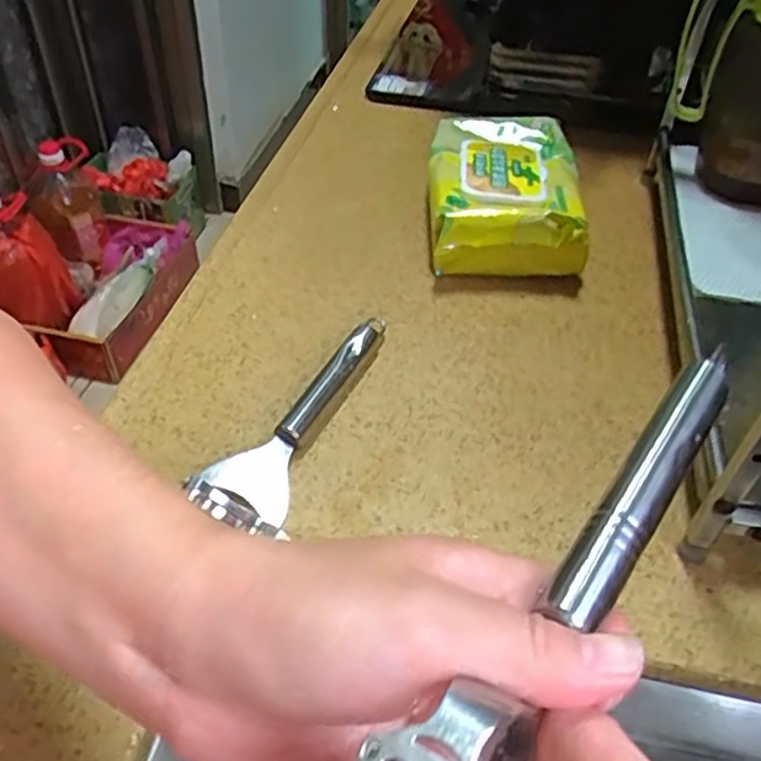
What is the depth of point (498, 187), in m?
0.54
